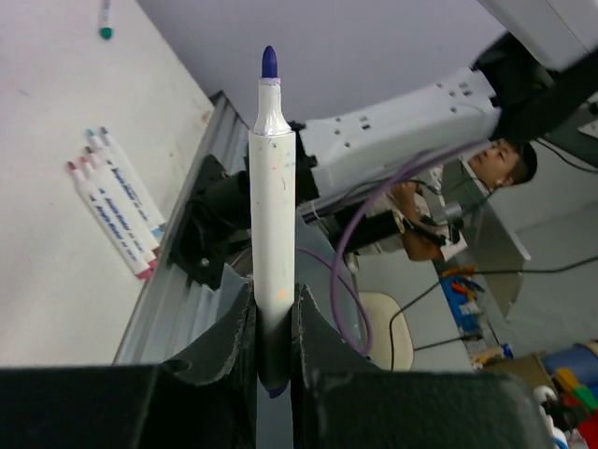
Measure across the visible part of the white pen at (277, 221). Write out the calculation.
Actual size ≈ 1.2 cm
Endpoints: (251, 221), (294, 221)
Size in the image = 294 - 251 = 43 px
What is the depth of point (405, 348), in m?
1.34
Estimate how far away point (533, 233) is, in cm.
273.6
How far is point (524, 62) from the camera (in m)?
0.32
